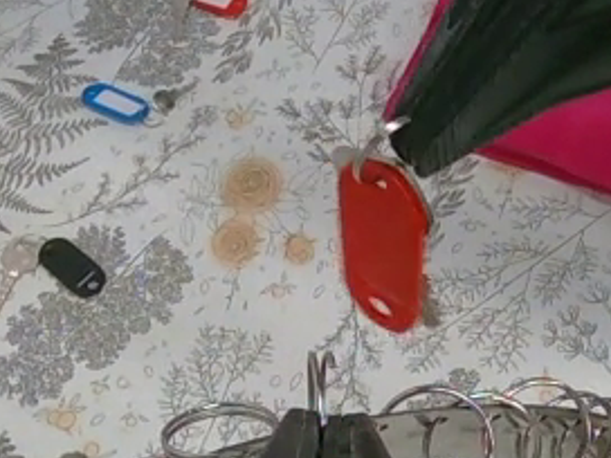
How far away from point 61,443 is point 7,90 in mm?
256

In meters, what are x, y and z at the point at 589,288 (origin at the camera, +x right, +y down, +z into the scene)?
(0.162, 0.034, 0.491)

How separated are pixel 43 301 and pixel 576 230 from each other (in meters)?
0.317

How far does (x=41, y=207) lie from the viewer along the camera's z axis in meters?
0.556

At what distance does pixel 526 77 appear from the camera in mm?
164

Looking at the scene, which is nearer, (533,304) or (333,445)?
(333,445)

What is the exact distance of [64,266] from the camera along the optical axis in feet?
1.734

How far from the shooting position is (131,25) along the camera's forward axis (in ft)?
2.051

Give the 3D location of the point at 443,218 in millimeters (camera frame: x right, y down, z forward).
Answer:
(83, -5, 523)

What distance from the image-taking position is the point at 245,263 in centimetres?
52.1

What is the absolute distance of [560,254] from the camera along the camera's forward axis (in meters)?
0.504

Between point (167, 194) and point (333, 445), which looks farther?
point (167, 194)

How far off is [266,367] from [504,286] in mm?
143

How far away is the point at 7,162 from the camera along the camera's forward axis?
0.576 m

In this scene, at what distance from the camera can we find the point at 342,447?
11.9 cm

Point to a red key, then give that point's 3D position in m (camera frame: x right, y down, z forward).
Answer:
[382, 245], at (0.016, 0.004, 0.185)

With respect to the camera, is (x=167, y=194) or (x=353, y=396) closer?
(x=353, y=396)

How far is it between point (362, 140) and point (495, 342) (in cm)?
15.7
